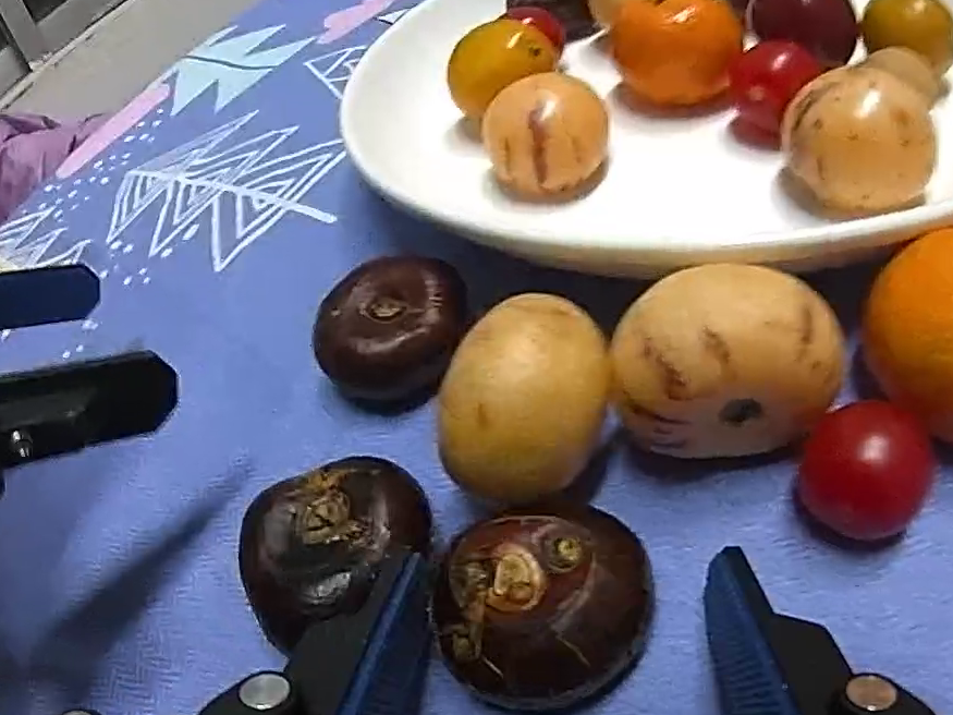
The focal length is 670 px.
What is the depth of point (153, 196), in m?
0.279
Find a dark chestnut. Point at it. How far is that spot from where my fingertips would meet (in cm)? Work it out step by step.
Where the fingertips would meet: pixel (567, 582), depth ≈ 12.9 cm
Dark chestnut: pixel (541, 619), depth ≈ 10.6 cm
Forward = object depth - fingertip depth = 10.6 - 12.9 = -2.3 cm
Right of the fingertips ≈ -0.4 cm
Down from the fingertips ≈ 0.0 cm
Straight-line distance = √(forward² + right² + down²) = √((-2.3)² + (-0.4)² + 0.0²) = 2.3 cm
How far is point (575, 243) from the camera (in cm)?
13.8
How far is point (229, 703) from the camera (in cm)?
7.1
